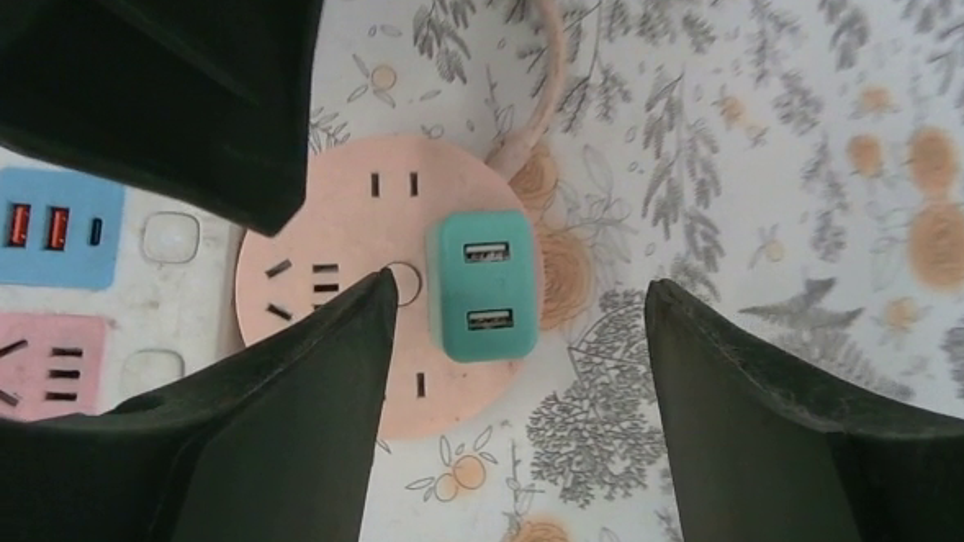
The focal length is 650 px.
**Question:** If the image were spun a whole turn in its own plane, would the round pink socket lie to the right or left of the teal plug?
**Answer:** Left

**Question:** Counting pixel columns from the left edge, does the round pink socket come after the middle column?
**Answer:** No

